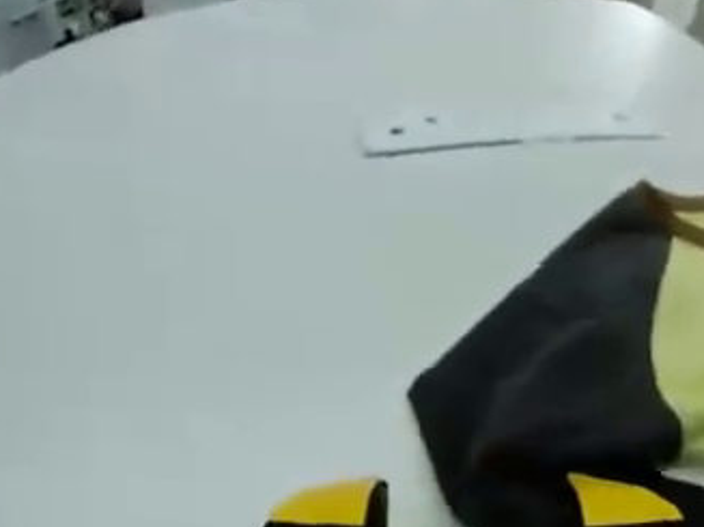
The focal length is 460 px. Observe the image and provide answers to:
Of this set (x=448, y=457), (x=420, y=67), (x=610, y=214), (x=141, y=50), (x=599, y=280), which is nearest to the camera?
(x=448, y=457)

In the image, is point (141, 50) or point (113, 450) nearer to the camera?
point (113, 450)

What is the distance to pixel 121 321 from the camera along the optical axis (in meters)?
0.246

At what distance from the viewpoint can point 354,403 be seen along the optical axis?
20.1 centimetres

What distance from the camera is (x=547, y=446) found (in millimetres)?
141

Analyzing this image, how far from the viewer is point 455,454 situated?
0.165 m

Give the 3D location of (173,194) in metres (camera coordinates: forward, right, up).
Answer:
(0.321, -0.136, 0.051)

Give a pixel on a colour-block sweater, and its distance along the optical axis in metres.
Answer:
(692, 364), 0.185 metres

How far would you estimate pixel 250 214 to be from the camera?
0.974 ft

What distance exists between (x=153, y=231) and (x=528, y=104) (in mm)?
336

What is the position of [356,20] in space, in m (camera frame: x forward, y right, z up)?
(0.574, -0.012, 0.336)

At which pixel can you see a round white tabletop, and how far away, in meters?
(89, 319), 0.251 meters

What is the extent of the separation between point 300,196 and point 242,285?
0.080 metres

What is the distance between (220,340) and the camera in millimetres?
230

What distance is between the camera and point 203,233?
0.288 m

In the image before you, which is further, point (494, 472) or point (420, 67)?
point (420, 67)

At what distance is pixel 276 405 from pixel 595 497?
0.151 m

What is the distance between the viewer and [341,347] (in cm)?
22.2

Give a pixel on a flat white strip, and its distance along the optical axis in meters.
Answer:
[509,127], 0.356 meters

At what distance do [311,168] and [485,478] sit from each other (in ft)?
0.806
